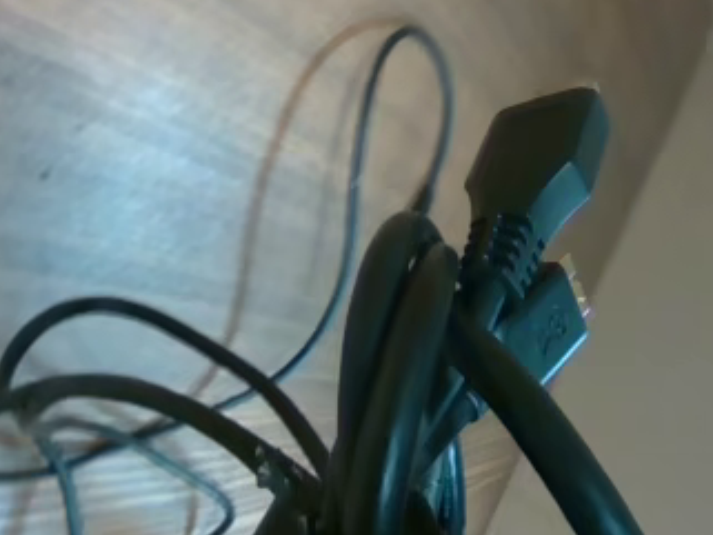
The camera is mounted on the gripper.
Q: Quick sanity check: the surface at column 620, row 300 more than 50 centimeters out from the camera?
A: Yep
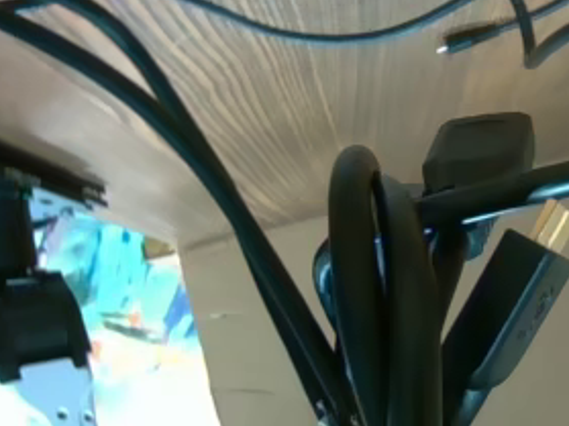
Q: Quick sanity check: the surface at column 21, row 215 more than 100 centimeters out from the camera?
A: Nope
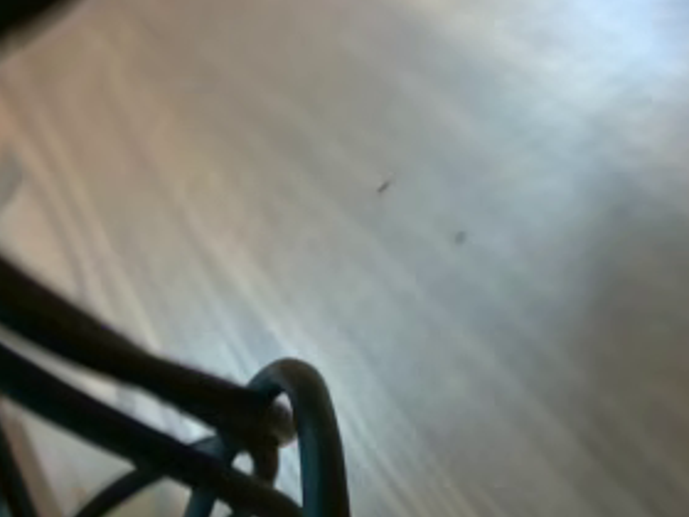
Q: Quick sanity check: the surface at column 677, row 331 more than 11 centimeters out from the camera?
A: Yep
